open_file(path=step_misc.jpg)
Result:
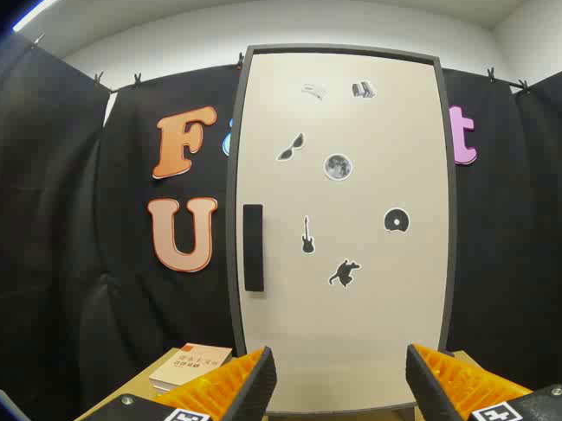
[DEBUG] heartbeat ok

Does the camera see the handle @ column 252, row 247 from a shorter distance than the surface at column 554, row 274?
yes

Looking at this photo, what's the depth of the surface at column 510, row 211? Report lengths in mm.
about 861 mm

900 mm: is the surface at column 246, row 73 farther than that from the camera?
no

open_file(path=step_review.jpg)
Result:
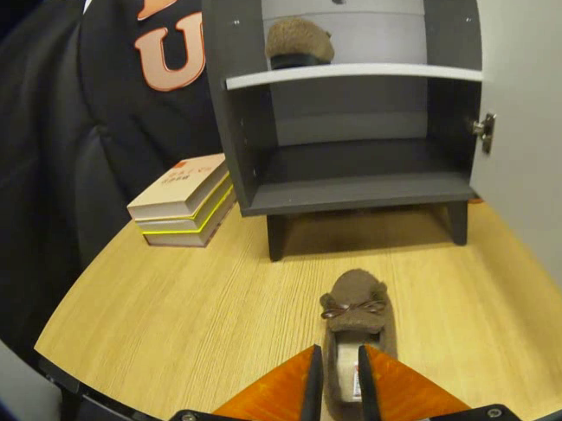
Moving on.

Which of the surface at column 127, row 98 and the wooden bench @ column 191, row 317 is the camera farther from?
the surface at column 127, row 98

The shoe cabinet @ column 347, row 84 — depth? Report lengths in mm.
about 557 mm

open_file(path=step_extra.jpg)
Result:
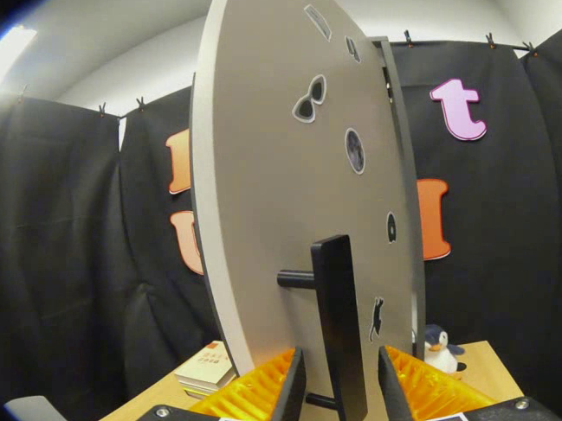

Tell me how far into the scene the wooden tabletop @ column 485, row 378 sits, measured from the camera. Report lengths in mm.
about 503 mm

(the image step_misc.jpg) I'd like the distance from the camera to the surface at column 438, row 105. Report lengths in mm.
about 422 mm

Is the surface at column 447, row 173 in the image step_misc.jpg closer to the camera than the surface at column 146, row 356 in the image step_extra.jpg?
yes

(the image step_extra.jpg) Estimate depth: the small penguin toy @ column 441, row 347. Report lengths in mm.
about 638 mm

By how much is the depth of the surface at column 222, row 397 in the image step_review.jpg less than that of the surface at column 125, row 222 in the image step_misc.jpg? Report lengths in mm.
787 mm

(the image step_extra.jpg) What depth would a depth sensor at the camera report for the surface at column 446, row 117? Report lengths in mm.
about 877 mm

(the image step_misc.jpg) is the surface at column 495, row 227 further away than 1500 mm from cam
no

